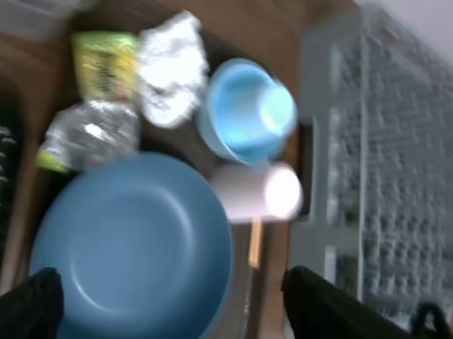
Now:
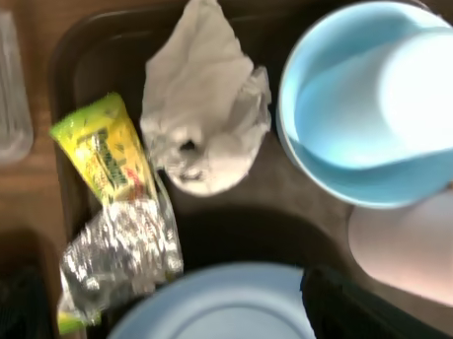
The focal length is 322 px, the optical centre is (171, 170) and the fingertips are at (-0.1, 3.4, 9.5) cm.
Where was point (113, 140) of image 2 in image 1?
[116, 63]
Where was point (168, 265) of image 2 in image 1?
[129, 151]
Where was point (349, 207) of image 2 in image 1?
[217, 167]
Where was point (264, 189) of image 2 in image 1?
[178, 140]
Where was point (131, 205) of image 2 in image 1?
[118, 106]
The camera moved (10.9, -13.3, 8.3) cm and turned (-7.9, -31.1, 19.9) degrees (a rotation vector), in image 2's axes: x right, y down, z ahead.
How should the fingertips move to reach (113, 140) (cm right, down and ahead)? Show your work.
Same point in image 1: (116, 63)
Lens distortion: small
Corrected for the turn = (116, 63) rotated by (7.9, 31.1, -19.9) degrees = (249, 3)
Disparity in y = 3 - 140 = -137 px
Pixels from centre = 3 - 170 = -167 px
Depth = (focal length * move down - pixels from centre * move ahead) / disparity = (322 * (-13.3) - (-167) * 8.3) / (-137) = (-4282.6 - (-1386.1)) / (-137) = -2896.5 / (-137) = 21.1 cm
Right of the camera = (x - centre x) * depth / focal length = (113 - 171) * 21.1 / 322 = -3.8 cm
Down from the camera = (y - centre y) * depth / focal length = (140 - 170) * 21.1 / 322 = -2.0 cm
Offset = (right, down, depth) - fingertips = (-3.8, -2.0, 21.1) - (-0.1, 3.4, 9.5) = (-3.7, -5.4, 11.6) cm
If I closed now, would that point be between the fingertips? no
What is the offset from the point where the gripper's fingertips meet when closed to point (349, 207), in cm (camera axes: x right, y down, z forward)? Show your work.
Same point in image 1: (217, 167)
Lens distortion: small
Corrected for the turn = (217, 167) rotated by (7.9, 31.1, -19.9) degrees = (418, 58)
Disparity in y = 58 - 207 = -149 px
Pixels from centre = 58 - 170 = -112 px
Depth = (focal length * move down - pixels from centre * move ahead) / disparity = (322 * (-13.3) - (-112) * 8.3) / (-149) = (-4282.6 - (-929.6)) / (-149) = -3353 / (-149) = 22.5 cm
Right of the camera ≈ 12.6 cm
Down from the camera ≈ 2.6 cm
Offset = (right, down, depth) - fingertips = (12.6, 2.6, 22.5) - (-0.1, 3.4, 9.5) = (12.7, -0.8, 13.0) cm
If I closed now, would that point be between the fingertips? no
